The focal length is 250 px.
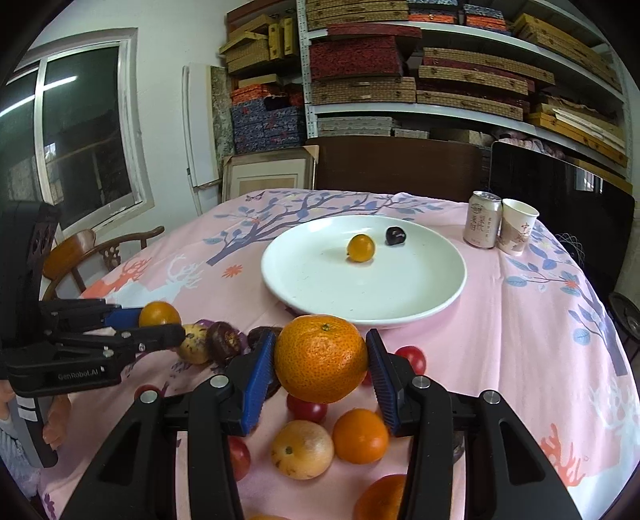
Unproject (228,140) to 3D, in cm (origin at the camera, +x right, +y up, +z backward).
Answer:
(-63.5, 90.7, -142.7)

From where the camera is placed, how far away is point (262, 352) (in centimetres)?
9.6

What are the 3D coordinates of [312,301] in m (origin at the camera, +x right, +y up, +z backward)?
(-0.010, -0.031, -0.273)

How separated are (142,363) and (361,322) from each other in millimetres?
238

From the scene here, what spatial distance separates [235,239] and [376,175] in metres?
0.903

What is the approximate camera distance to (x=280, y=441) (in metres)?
0.127

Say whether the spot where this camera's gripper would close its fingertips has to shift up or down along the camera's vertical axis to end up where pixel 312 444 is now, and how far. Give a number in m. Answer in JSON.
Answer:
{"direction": "down", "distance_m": 0.065}

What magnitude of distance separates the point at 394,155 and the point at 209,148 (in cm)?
112.5

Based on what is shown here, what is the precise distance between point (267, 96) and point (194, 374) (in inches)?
64.72

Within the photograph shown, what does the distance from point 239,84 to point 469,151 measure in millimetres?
1453

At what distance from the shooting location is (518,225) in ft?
0.990

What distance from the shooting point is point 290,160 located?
122.8cm

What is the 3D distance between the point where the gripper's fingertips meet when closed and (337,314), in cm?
12.2

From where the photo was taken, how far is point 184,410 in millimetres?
62

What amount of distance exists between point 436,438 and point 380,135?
1292mm

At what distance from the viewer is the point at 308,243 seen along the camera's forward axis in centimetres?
37.7

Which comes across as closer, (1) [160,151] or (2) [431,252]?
(2) [431,252]

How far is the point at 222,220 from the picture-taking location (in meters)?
0.539

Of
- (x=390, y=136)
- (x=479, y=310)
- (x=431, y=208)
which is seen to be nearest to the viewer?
(x=479, y=310)

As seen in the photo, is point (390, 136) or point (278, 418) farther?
point (390, 136)

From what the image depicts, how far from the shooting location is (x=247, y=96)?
1.261m

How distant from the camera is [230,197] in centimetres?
144.5

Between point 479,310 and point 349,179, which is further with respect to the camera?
point 349,179

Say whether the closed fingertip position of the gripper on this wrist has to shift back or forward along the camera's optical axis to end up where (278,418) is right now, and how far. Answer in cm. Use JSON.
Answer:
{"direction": "forward", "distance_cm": 3.7}

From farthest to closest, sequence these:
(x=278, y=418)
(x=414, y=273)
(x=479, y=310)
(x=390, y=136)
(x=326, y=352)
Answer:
(x=390, y=136)
(x=414, y=273)
(x=479, y=310)
(x=278, y=418)
(x=326, y=352)

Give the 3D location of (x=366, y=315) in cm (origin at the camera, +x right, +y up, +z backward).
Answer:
(4.6, -4.3, -24.6)

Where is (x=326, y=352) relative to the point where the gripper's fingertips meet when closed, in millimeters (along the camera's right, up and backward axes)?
(1, 3, 28)
